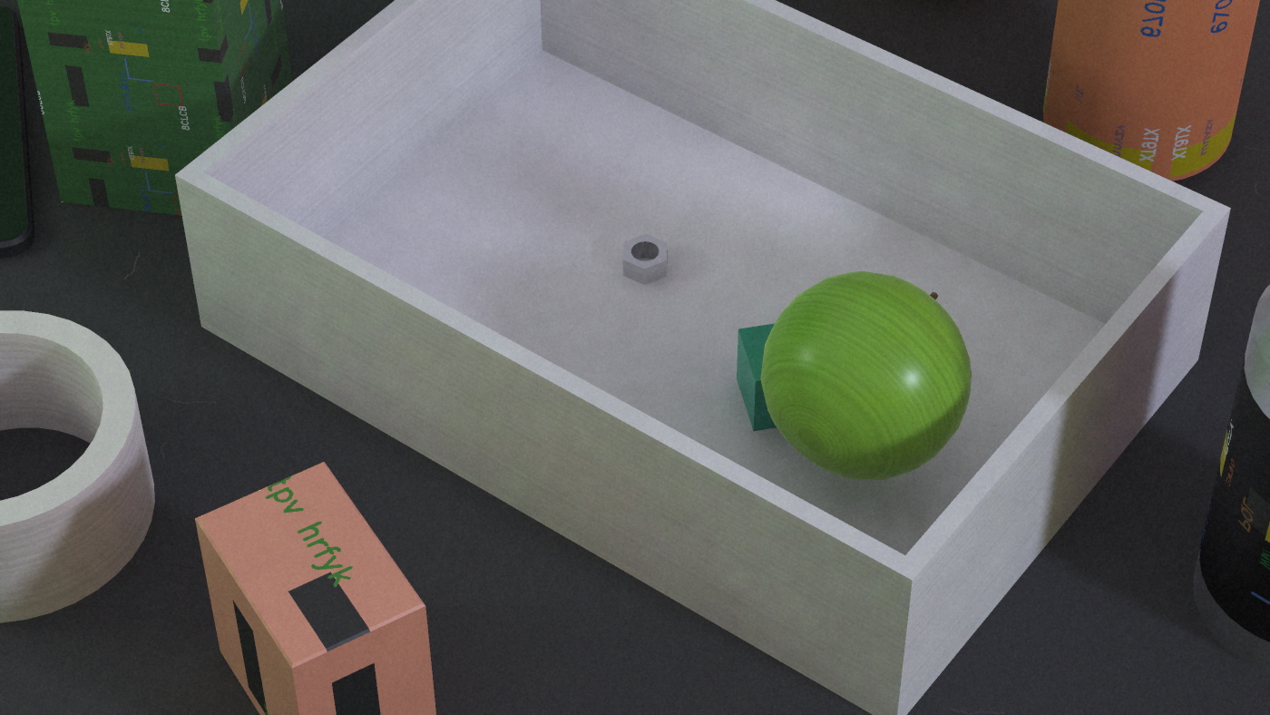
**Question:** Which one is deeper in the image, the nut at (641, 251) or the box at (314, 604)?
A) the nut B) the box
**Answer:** A) the nut

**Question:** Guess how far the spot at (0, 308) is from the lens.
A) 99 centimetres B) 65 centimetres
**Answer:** A) 99 centimetres

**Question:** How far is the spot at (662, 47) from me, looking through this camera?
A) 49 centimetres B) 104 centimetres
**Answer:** B) 104 centimetres

